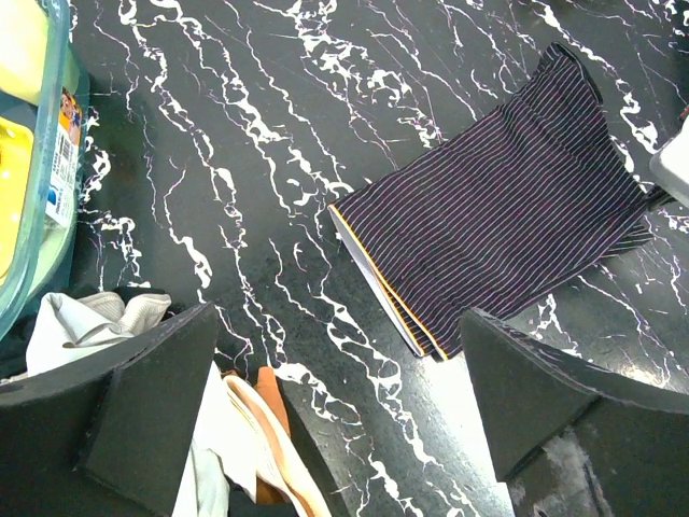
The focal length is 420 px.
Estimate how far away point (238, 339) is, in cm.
34.6
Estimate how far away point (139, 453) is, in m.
0.092
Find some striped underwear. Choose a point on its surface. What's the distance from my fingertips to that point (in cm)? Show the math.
Where the fingertips would meet: at (340, 317), depth ≈ 14.9 cm
Striped underwear: at (508, 209), depth ≈ 36.8 cm
Ahead = object depth − fingertip depth = 36.8 − 14.9 = 21.9 cm
Right of the fingertips ≈ 14.5 cm
Down from the fingertips ≈ -6.6 cm
Straight-line distance = √(ahead² + right² + down²) = √(21.9² + 14.5² + (-6.6)²) = 27.1 cm
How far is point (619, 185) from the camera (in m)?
0.361
